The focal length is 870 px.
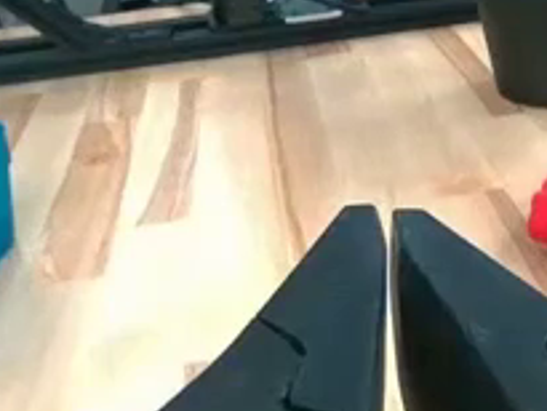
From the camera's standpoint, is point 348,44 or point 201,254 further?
point 348,44

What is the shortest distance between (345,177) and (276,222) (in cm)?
6.2

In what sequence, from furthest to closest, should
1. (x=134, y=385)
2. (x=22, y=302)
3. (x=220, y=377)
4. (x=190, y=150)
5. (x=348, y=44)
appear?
(x=348, y=44), (x=190, y=150), (x=22, y=302), (x=134, y=385), (x=220, y=377)

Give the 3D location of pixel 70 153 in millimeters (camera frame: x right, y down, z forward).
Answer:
(-138, -37, 603)

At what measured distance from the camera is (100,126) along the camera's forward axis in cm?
64.1

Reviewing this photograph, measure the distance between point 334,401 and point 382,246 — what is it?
1.30 inches

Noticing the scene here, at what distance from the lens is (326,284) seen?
83mm

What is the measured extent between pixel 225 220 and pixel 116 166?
0.116 meters

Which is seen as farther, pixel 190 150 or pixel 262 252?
pixel 190 150

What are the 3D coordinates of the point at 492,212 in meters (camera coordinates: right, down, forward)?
(0.118, 0.003, 0.465)

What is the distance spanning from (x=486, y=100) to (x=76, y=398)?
0.352 metres

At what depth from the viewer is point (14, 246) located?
1.636ft

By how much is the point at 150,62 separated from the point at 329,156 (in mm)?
263

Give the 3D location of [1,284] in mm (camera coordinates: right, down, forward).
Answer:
(-140, 39, 466)

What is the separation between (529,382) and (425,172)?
0.457 metres

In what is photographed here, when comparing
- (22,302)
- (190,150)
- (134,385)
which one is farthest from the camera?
(190,150)

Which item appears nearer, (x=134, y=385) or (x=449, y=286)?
(x=449, y=286)

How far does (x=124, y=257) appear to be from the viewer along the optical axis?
0.474 m

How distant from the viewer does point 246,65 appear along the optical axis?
0.720m

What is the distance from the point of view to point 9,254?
0.493 meters

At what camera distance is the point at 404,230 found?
3.87 inches

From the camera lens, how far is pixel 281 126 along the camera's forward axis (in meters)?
0.599

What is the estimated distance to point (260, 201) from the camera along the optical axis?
509mm
